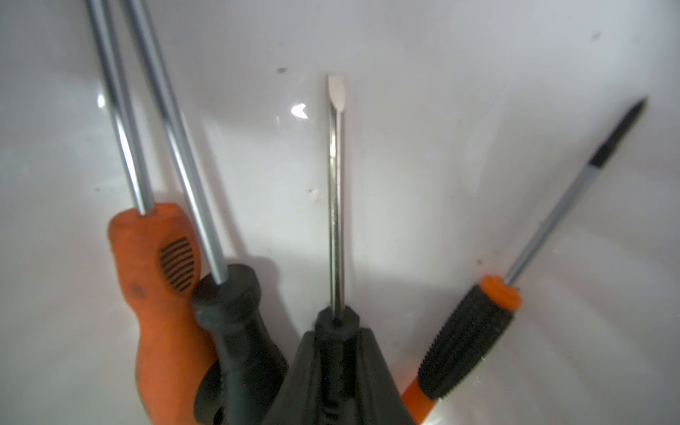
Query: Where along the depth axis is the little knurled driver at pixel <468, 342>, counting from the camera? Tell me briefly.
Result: About 80 millimetres.
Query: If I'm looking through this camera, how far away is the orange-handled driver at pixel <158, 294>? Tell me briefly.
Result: The depth is 70 millimetres.
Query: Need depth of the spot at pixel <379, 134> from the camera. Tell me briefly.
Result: Approximately 65 millimetres.
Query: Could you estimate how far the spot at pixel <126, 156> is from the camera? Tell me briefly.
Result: The depth is 67 millimetres.
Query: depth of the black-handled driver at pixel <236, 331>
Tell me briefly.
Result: Close to 76 millimetres.
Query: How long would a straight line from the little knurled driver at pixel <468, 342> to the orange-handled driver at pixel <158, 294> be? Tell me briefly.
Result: Best guess: 99 millimetres.
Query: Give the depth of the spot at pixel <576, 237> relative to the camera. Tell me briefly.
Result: Roughly 68 millimetres from the viewpoint.
